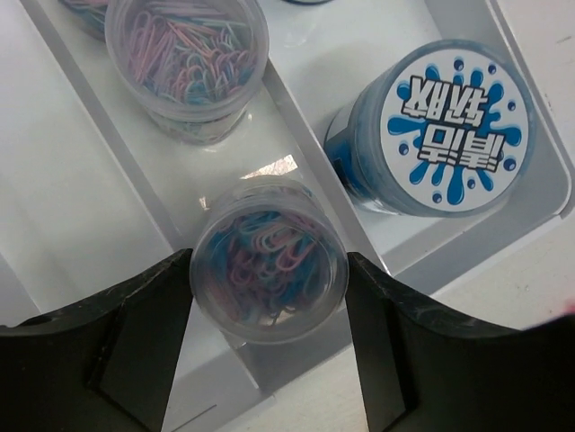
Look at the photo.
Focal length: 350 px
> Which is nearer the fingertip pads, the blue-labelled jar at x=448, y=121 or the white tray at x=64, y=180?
blue-labelled jar
